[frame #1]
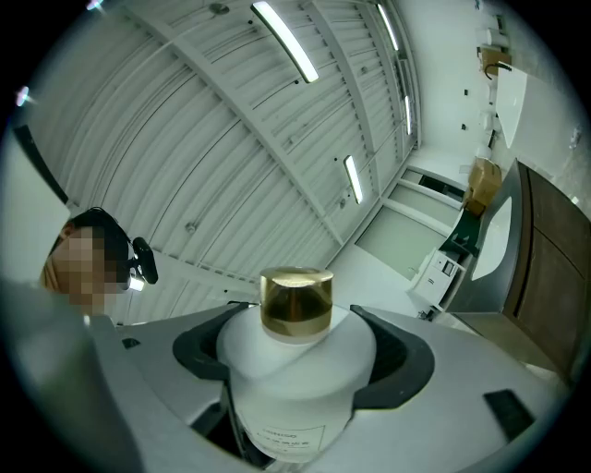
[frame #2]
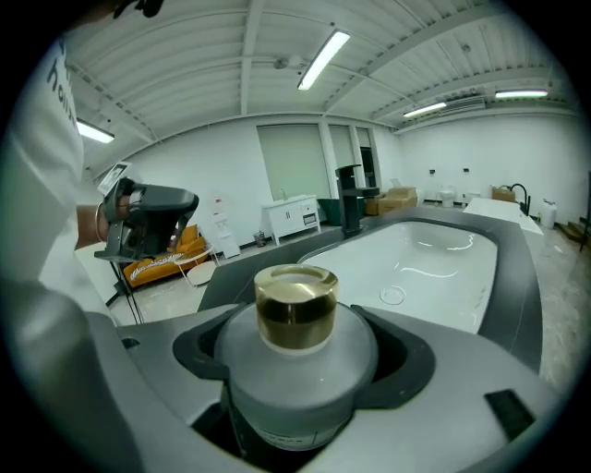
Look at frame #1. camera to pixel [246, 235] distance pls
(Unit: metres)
~2.11 meters

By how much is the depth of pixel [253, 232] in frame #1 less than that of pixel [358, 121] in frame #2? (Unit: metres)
1.15 meters

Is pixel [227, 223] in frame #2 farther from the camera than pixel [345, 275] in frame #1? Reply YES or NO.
NO

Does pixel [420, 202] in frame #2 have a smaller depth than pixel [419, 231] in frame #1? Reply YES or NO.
NO

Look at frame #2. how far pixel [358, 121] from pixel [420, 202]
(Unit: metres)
~3.27 meters

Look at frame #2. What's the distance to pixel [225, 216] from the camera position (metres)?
~2.52 meters

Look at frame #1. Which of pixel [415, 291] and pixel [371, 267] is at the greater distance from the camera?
pixel [371, 267]

